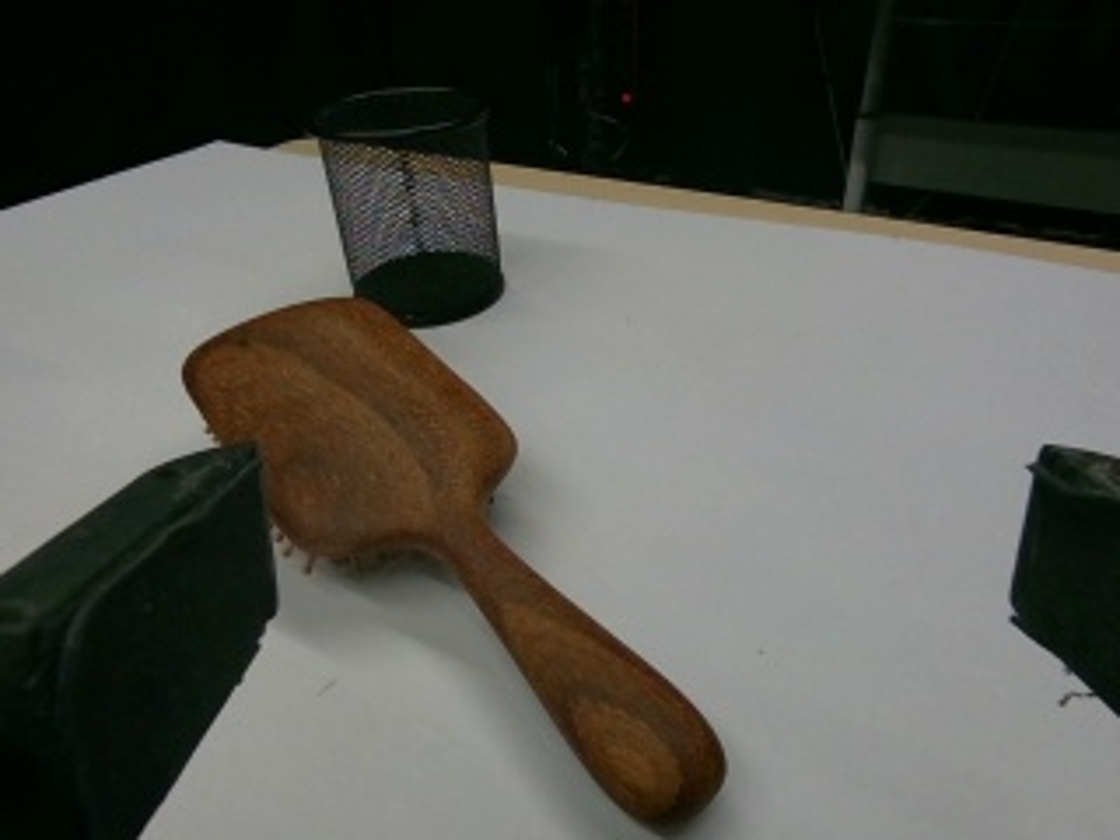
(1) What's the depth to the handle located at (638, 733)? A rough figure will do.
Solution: 17 centimetres
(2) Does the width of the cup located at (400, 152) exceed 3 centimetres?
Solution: Yes
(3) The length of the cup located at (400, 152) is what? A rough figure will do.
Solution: 13 centimetres
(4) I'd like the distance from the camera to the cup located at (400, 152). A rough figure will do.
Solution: 34 centimetres
